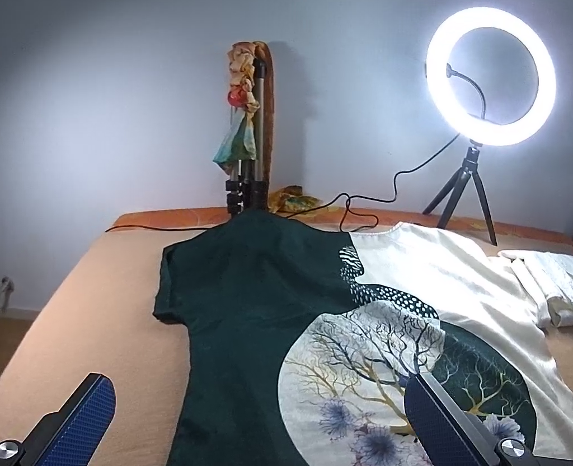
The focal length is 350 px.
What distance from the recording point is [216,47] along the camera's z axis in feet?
1.79

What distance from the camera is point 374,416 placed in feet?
0.89

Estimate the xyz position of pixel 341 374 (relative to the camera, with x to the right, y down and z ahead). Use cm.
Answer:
(5.6, 13.8, 31.7)

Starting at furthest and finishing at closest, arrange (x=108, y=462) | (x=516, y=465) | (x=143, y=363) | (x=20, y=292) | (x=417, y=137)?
(x=20, y=292)
(x=417, y=137)
(x=143, y=363)
(x=108, y=462)
(x=516, y=465)

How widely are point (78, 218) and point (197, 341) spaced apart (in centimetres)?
52.6

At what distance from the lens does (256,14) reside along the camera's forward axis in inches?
20.53

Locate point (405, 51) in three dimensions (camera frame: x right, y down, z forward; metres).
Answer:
(0.224, -0.345, 0.555)

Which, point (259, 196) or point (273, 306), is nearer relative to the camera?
point (273, 306)

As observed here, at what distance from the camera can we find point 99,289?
0.43 m

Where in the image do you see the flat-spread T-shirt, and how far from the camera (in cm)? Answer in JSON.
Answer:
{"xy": [267, 352], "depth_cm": 33.7}

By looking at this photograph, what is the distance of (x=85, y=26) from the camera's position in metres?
0.49

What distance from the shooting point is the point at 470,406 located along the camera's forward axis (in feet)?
0.90

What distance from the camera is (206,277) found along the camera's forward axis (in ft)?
1.48

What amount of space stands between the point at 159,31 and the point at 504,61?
63.9 centimetres

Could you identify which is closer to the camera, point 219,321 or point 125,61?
point 219,321

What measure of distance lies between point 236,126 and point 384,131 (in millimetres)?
287

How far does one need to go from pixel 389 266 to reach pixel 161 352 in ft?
1.13

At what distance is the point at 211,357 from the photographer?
325 mm
